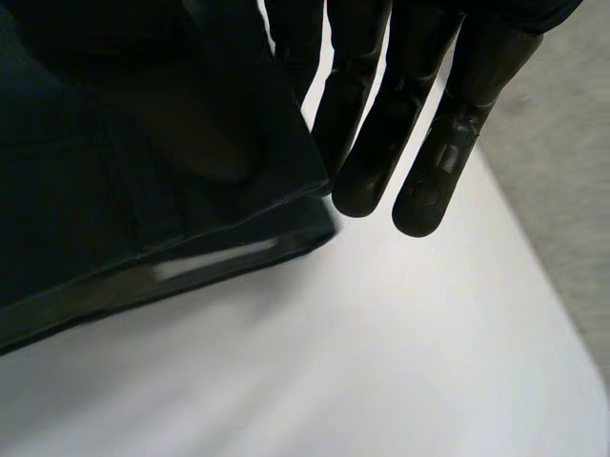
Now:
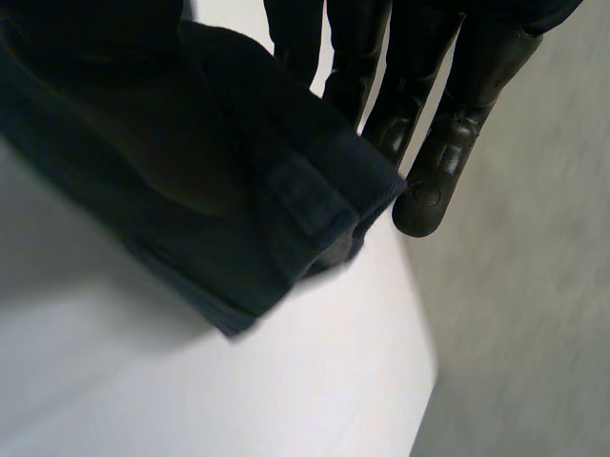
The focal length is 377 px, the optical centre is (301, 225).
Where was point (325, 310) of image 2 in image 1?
[457, 352]
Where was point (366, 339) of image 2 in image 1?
[511, 378]
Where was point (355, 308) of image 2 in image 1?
[492, 343]
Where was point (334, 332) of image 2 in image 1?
[471, 376]
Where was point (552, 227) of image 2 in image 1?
out of view
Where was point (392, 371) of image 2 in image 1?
[549, 413]
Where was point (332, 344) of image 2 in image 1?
[471, 391]
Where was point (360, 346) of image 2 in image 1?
[505, 387]
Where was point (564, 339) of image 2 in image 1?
out of view
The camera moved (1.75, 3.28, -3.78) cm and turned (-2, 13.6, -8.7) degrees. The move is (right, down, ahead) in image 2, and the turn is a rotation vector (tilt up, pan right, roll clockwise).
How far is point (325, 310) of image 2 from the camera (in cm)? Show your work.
Match in image 1: (457, 352)
Lens distortion: small
With the camera's turn undone = (457, 352) rotated by (2, -13.6, 8.7) degrees = (341, 345)
Disparity in y = 345 - 310 = 35 px
Pixels from centre = 345 - 225 = 120 px
Depth = (focal length · move down - pixels from centre · move ahead) / disparity = (377 · 3.28 - 120 · (-3.78)) / 35 = (1236.56 - (-453.6)) / 35 = 1690.16 / 35 = 48.3 cm
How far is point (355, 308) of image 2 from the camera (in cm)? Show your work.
Match in image 1: (492, 343)
Lens distortion: small
With the camera's turn undone = (492, 343) rotated by (2, -13.6, 8.7) degrees = (372, 339)
Disparity in y = 339 - 308 = 31 px
Pixels from centre = 339 - 225 = 114 px
Depth = (focal length · move down - pixels from centre · move ahead) / disparity = (377 · 3.28 - 114 · (-3.78)) / 31 = (1236.56 - (-430.92)) / 31 = 1667.48 / 31 = 53.8 cm
